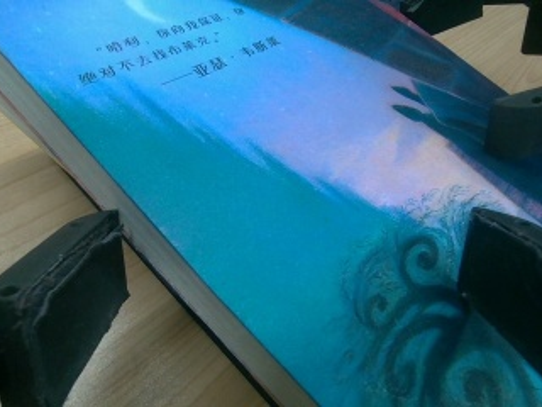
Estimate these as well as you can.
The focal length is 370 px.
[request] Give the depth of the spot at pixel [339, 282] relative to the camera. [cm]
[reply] approximately 8.5 cm
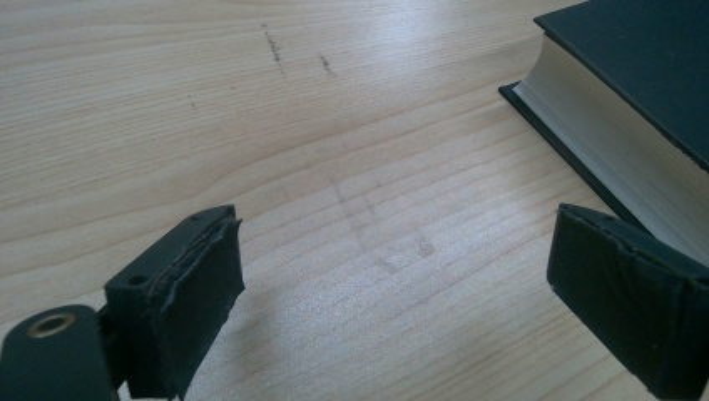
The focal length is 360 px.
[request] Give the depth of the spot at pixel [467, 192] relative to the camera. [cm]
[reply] approximately 14.5 cm
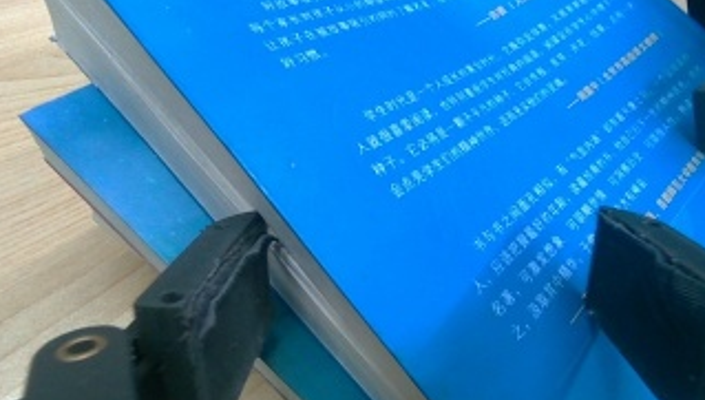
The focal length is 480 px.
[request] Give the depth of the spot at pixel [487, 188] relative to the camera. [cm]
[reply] approximately 9.9 cm
